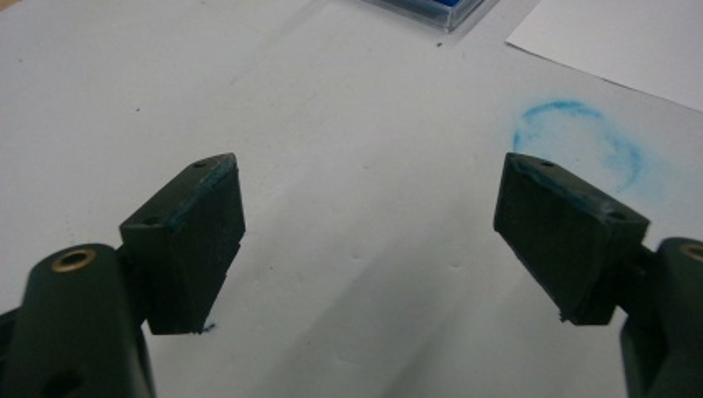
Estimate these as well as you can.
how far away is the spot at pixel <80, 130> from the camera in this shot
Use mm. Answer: Approximately 199 millimeters.
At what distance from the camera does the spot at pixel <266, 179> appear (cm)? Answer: Approximately 16.2 centimeters.
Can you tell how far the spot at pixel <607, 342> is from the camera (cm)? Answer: Approximately 11.1 centimeters.
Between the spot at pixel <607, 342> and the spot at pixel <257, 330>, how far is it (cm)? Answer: Approximately 11.5 centimeters.
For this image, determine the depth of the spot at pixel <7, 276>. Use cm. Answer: Approximately 15.9 centimeters.
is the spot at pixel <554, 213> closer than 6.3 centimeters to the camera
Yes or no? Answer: No.
